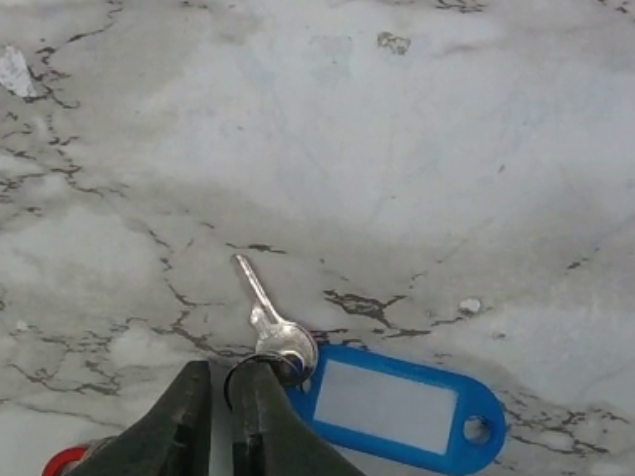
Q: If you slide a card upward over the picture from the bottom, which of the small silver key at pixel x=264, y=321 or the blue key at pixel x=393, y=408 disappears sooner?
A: The blue key
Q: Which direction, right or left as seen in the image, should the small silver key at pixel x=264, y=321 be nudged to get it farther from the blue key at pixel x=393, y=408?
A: Left
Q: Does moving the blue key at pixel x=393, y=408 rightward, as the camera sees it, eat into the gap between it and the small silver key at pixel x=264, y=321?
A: No
